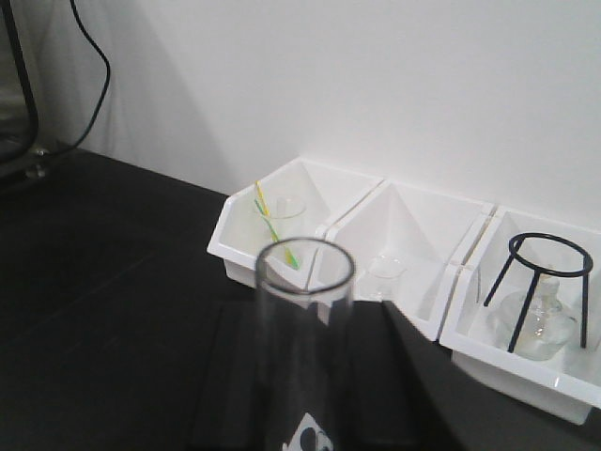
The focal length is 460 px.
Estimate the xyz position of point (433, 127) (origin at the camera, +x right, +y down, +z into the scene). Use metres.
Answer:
(0.184, -0.116, 0.647)

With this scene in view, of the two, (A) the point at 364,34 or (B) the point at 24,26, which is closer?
(A) the point at 364,34

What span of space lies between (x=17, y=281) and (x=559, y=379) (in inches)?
27.59

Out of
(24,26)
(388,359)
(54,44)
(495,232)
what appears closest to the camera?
(388,359)

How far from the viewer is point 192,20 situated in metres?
0.798

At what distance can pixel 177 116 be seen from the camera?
35.68 inches

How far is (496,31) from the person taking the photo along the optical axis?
563 mm

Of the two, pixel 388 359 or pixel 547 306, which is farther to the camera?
pixel 547 306

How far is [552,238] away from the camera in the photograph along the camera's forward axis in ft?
1.864

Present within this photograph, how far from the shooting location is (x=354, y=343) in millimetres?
97

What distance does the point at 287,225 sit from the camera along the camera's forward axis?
0.694 m

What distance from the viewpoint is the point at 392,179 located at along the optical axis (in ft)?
2.350

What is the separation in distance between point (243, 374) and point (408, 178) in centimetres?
64.0

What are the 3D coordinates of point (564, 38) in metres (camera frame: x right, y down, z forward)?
(0.298, -0.195, 0.529)

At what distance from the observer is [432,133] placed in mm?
652

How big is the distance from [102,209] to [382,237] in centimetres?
52.9

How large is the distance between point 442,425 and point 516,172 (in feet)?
1.995

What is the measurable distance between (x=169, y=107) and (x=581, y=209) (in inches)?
28.11

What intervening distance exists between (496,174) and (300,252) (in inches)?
22.75

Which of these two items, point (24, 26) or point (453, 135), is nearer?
point (453, 135)

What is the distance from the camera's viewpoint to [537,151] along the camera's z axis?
0.590 m

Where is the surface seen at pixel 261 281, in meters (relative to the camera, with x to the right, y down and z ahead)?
(-0.009, 0.016, 0.105)

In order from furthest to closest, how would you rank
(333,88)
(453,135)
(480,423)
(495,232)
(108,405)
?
1. (333,88)
2. (453,135)
3. (495,232)
4. (108,405)
5. (480,423)
